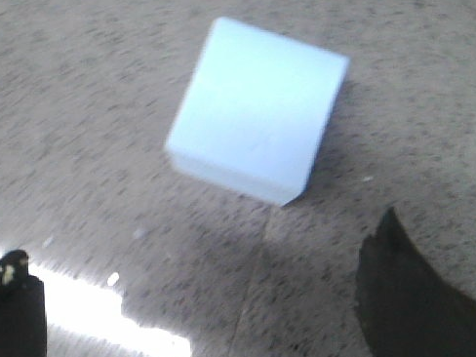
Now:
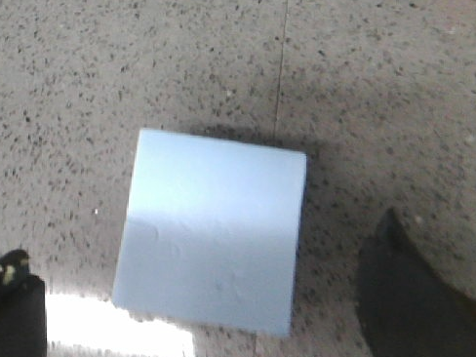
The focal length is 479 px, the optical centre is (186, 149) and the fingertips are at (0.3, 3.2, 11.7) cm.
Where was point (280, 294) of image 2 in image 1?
[301, 162]
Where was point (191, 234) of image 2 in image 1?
[239, 104]
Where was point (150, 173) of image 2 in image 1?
[217, 55]
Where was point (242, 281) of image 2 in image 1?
[272, 145]
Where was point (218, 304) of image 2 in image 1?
[249, 157]
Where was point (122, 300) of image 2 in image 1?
[178, 140]
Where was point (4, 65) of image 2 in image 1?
out of view
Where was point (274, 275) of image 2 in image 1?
[300, 145]
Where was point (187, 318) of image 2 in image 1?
[221, 167]
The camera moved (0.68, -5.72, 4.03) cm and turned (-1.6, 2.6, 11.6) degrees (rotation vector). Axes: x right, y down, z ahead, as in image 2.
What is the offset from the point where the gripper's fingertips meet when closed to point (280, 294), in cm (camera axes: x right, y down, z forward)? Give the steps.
Match in image 1: (301, 162)
Lens distortion: small
With the camera's turn undone = (301, 162) rotated by (1.6, -2.6, -11.6) degrees = (277, 128)
Shift in y = 128 - 294 = -166 px
Pixels from centre = 128 - 149 = -21 px
Depth = (focal length * move down - pixels from centre * move ahead) / shift = (479 * (-5.72) - (-21) * 4.03) / (-166) = (-2739.88 - (-84.63)) / (-166) = -2655.25 / (-166) = 16.0 cm
Right of the camera = (x - centre x) * depth / focal length = (280 - 186) * 16.0 / 479 = 3.1 cm
Down from the camera = (y - centre y) * depth / focal length = (294 - 149) * 16.0 / 479 = 4.8 cm
Offset = (right, down, depth) - fingertips = (3.1, 4.8, 16.0) - (0.3, 3.2, 11.7) = (2.8, 1.6, 4.3) cm
Between the fingers? no
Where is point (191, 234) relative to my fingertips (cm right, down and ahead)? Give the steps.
Match in image 1: (239, 104)
Lens distortion: small
With the camera's turn undone = (239, 104) rotated by (1.6, -2.6, -11.6) degrees = (206, 83)
Shift in y = 83 - 234 = -151 px
Pixels from centre = 83 - 149 = -66 px
Depth = (focal length * move down - pixels from centre * move ahead) / shift = (479 * (-5.72) - (-66) * 4.03) / (-151) = (-2739.88 - (-265.98)) / (-151) = -2473.9 / (-151) = 16.4 cm
Right of the camera = (x - centre x) * depth / focal length = (191 - 186) * 16.4 / 479 = 0.2 cm
Down from the camera = (y - centre y) * depth / focal length = (234 - 149) * 16.4 / 479 = 2.9 cm
Offset = (right, down, depth) - fingertips = (0.2, 2.9, 16.4) - (0.3, 3.2, 11.7) = (-0.1, -0.3, 4.7) cm
Between the fingers? no
